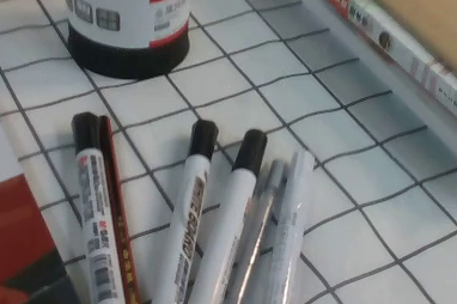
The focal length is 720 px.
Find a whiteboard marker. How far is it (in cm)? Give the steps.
Pixel: (105, 284)
Opposite edges: (83, 227), (112, 224)
Apparent size = √((112 - 83)² + (227 - 224)²) = 29 px
True size ≈ 1.5 cm
Distance from the camera = focal length · true size / apparent size = 720 · 1.5 / 29 = 37.2 cm
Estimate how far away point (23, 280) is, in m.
0.36
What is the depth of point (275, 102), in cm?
48.0
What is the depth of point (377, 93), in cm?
49.9
